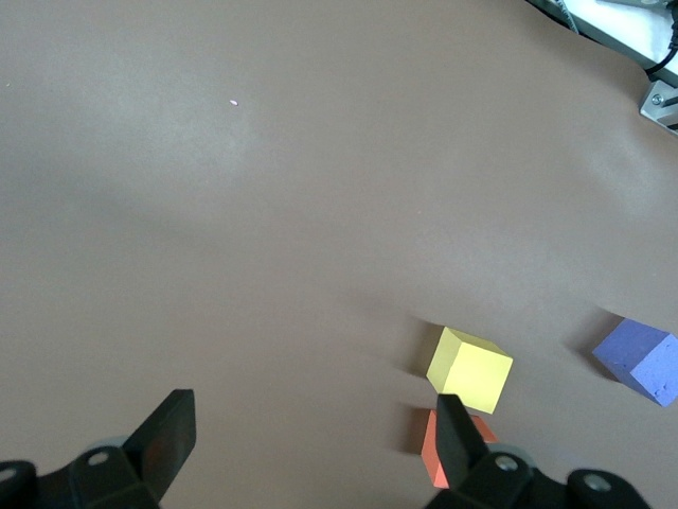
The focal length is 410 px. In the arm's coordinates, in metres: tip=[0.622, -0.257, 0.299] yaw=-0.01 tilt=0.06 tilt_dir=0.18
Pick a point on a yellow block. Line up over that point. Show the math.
Yellow block: at (469, 368)
Going straight down, the gripper lands at: (317, 294)
Offset right in the picture ≈ 0.155 m
Offset up in the picture ≈ -0.072 m
Picture right, in the arm's axes = (cos(yaw), sin(yaw)) = (cos(-0.01), sin(-0.01)) = (1.000, -0.010)
Picture up, in the arm's axes = (-sin(yaw), cos(yaw)) = (0.010, 1.000)
Move = offset right × picture right + offset up × picture up = 0.155 × (1.000, -0.010) + (-0.072) × (0.010, 1.000) = (0.154, -0.074) m
Target = tip + move = (0.622, -0.257) + (0.154, -0.074) = (0.776, -0.331) m
Distance to move = √(0.154² + (-0.074)²) = 0.171 m
Lined up before the move (within 0.02 m)? 0.171 ≥ 0.02, so no
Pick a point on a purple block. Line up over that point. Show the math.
Purple block: at (639, 352)
Going straight down, the gripper lands at: (317, 294)
Offset right in the picture ≈ 0.347 m
Offset up in the picture ≈ -0.066 m
Picture right, in the arm's axes = (cos(yaw), sin(yaw)) = (cos(-0.01), sin(-0.01)) = (1.000, -0.010)
Picture up, in the arm's axes = (-sin(yaw), cos(yaw)) = (0.010, 1.000)
Move = offset right × picture right + offset up × picture up = 0.347 × (1.000, -0.010) + (-0.066) × (0.010, 1.000) = (0.346, -0.069) m
Target = tip + move = (0.622, -0.257) + (0.346, -0.069) = (0.968, -0.326) m
Distance to move = √(0.346² + (-0.069)²) = 0.353 m
Lined up before the move (within 0.02 m)? 0.353 ≥ 0.02, so no
